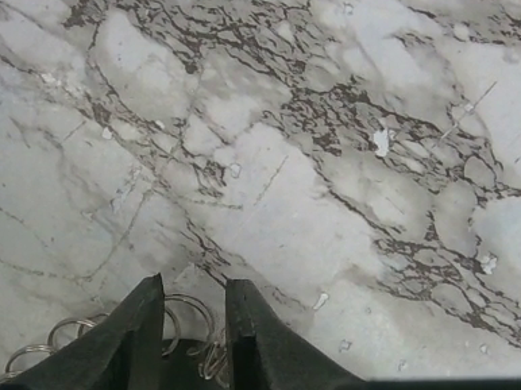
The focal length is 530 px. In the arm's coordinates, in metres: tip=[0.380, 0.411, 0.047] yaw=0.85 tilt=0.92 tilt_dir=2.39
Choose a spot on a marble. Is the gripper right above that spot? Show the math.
Marble: pixel (367, 105)
Spot straight below the gripper: (193, 281)
Error right in the picture ≈ 0.059 m
Error up in the picture ≈ 0.059 m
Picture right, in the arm's axes = (cos(yaw), sin(yaw)) = (cos(0.85), sin(0.85)) = (0.660, 0.751)
Picture up, in the arm's axes = (-sin(yaw), cos(yaw)) = (-0.751, 0.660)
Move = error right × picture right + error up × picture up = 0.059 × (0.660, 0.751) + 0.059 × (-0.751, 0.660) = (-0.005, 0.083) m
Target = tip + move = (0.380, 0.411) + (-0.005, 0.083) = (0.375, 0.494) m
Length of the move = √((-0.005)² + 0.083²) = 0.083 m
Lined up (within 0.02 m)? 0.083 ≥ 0.02, so no
